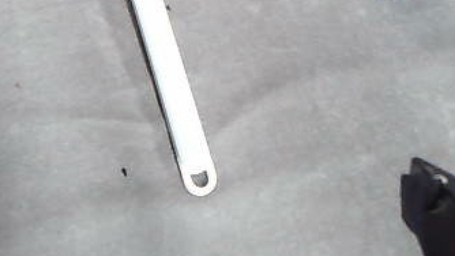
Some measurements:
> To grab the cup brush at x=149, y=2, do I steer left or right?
left
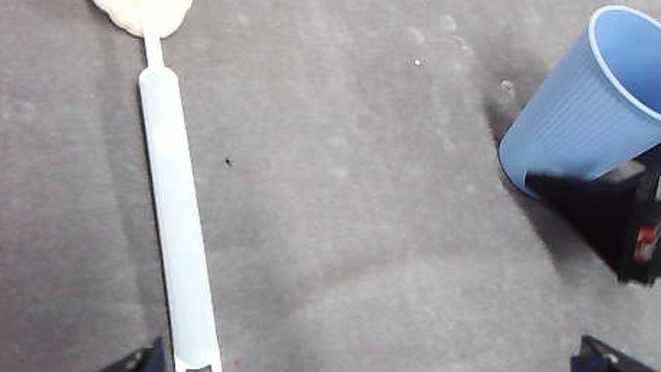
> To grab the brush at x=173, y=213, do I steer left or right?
left
